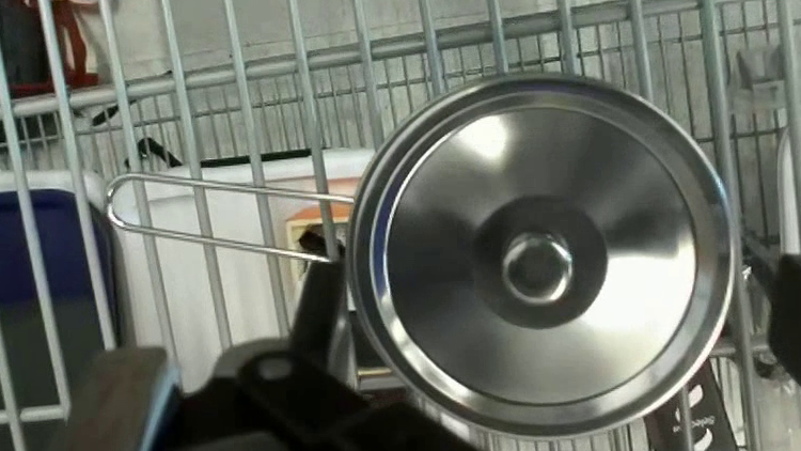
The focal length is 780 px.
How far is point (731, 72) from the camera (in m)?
0.810
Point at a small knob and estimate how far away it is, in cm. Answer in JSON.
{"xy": [537, 269], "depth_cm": 22.4}
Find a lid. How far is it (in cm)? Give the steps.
Position in the image: (467, 323)
Edges: (351, 257), (739, 257)
Size in the image = 739 − 351 = 388 px
True size ≈ 11.0 cm
Distance from the camera = focal length × true size ÷ size in the image = 780 × 11.0 ÷ 388 = 22.1 cm
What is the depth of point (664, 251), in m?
0.222
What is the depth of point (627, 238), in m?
0.222
